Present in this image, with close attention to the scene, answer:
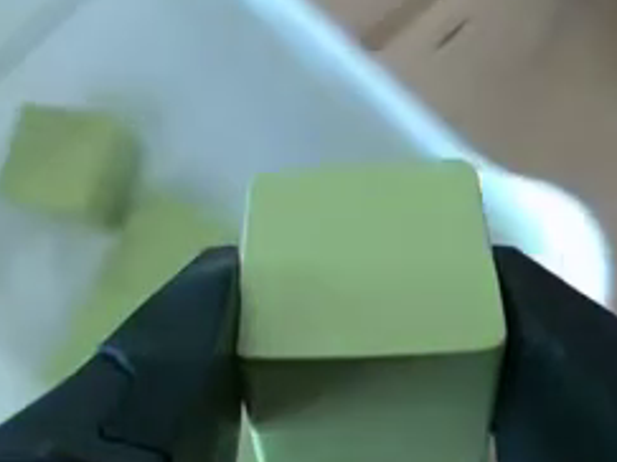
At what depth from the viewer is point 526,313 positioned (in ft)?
0.29

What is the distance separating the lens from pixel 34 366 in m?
0.25

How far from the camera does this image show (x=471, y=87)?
0.25 metres

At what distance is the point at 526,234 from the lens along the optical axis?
0.620 ft

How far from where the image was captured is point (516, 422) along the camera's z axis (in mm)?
89

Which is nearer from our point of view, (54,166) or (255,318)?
(255,318)

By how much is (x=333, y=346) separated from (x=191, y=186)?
0.576 feet

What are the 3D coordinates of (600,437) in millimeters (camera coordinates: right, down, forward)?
(25, 17, 72)

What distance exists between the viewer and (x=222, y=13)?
265mm

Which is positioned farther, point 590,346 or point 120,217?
point 120,217

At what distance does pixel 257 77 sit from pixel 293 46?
0.64 inches

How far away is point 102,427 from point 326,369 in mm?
31

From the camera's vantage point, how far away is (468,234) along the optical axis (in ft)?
0.32

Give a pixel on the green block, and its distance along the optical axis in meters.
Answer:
(369, 323), 0.090 meters

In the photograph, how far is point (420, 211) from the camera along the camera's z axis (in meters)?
0.10

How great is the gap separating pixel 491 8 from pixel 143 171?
122 mm

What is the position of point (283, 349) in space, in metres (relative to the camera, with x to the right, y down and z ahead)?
(-0.003, 0.012, 0.088)

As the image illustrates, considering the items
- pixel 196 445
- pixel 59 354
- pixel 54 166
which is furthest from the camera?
pixel 59 354
